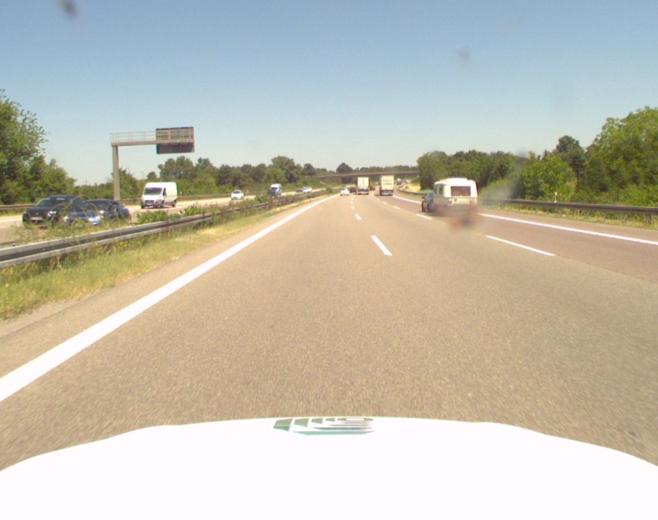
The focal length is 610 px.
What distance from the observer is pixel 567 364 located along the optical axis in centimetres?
547

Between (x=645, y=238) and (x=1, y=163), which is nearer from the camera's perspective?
(x=645, y=238)

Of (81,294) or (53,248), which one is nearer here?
(81,294)

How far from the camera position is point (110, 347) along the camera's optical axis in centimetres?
611

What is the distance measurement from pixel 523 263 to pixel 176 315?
25.3 feet

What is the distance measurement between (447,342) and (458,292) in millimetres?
3145

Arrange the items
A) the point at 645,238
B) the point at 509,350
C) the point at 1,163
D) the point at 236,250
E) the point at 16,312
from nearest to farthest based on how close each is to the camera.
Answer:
the point at 509,350 < the point at 16,312 < the point at 236,250 < the point at 645,238 < the point at 1,163

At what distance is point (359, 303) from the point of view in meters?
8.28

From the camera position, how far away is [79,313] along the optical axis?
7.77 m

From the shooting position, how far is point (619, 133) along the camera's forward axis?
248ft

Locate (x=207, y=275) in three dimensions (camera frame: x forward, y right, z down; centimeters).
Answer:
(1119, -222, 25)

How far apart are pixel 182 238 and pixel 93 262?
20.1 feet

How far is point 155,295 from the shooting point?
29.8ft

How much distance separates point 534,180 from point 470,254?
44.8m

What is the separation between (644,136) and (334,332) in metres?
77.7

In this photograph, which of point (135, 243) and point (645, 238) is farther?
point (645, 238)

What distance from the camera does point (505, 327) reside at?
692 centimetres

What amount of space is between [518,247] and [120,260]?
9.84 metres

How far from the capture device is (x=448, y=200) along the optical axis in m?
33.4

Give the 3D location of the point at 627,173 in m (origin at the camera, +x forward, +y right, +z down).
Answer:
(64.03, 31.05, -9.02)

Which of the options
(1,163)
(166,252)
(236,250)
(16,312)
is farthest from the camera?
(1,163)

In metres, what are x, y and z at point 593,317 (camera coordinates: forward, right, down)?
(7.44, 3.11, 0.63)

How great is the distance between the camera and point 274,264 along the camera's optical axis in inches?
500
